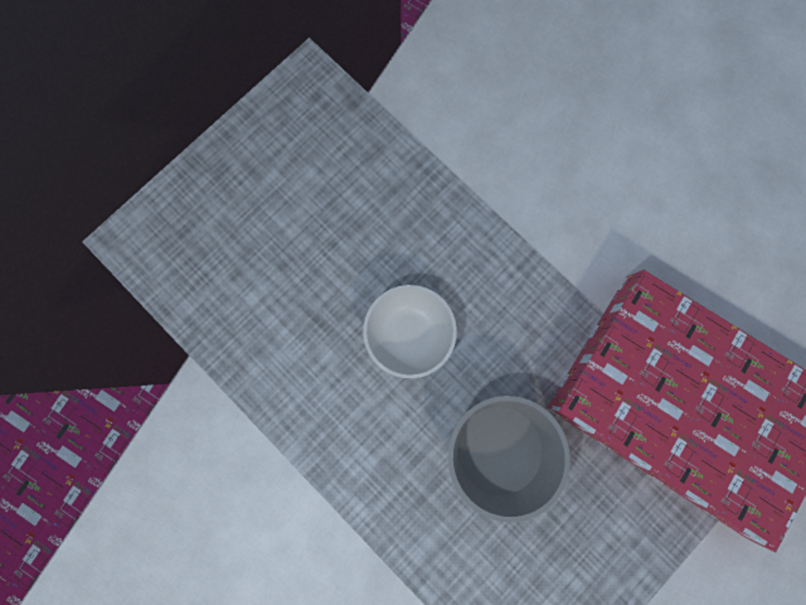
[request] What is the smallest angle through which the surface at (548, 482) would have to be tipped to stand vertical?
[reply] 12 deg
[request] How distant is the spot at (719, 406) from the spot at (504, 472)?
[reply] 18.6 cm
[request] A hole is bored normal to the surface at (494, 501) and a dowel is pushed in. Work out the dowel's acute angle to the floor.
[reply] 13 deg
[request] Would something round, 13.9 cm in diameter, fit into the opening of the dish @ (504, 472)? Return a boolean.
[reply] false
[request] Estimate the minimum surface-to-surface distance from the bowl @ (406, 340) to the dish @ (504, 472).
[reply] 4.3 cm
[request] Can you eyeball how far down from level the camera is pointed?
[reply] 82 deg
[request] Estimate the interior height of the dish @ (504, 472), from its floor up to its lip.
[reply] 3.7 cm
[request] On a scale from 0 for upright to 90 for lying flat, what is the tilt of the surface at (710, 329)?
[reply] 90 deg
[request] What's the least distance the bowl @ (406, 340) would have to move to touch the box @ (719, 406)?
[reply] 10.0 cm
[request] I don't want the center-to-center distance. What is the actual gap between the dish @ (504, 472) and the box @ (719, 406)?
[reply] 0.9 cm
